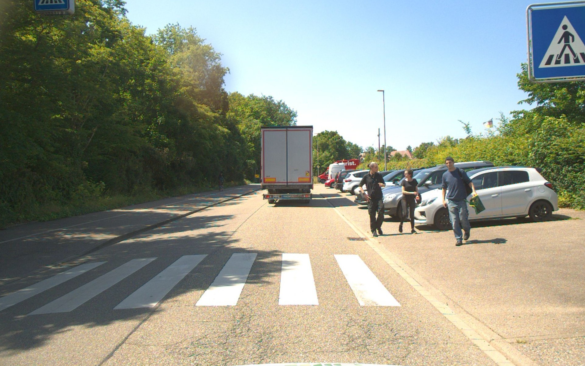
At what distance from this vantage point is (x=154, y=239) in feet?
44.3

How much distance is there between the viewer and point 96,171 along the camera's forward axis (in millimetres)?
27273

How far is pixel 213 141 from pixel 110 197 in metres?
28.6

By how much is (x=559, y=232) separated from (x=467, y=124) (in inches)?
679

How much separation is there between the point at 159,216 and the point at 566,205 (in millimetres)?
14828

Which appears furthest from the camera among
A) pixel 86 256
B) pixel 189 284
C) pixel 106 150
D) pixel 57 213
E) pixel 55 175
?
pixel 106 150

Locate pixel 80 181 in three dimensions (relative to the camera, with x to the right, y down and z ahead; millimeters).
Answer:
(-10256, -63, 24036)

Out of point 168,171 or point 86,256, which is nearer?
point 86,256

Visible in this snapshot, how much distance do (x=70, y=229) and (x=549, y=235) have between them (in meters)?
13.1

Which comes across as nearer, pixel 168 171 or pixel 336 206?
pixel 336 206

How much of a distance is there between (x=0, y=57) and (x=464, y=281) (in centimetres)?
1771

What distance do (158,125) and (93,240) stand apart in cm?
2925

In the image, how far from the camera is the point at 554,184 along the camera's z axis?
12.8 meters

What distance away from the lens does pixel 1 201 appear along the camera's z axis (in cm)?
1691

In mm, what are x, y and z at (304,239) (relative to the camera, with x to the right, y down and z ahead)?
(288, 1319, 12119)

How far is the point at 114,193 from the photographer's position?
27.7 meters

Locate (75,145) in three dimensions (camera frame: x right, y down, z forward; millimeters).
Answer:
(-11540, -1868, 26316)

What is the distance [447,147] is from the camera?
103 feet

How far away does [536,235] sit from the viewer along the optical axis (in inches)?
416

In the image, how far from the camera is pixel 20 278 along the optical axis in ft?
28.7

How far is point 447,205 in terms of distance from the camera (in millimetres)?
10738

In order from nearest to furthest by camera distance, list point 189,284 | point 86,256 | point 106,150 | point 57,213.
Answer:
point 189,284 → point 86,256 → point 57,213 → point 106,150
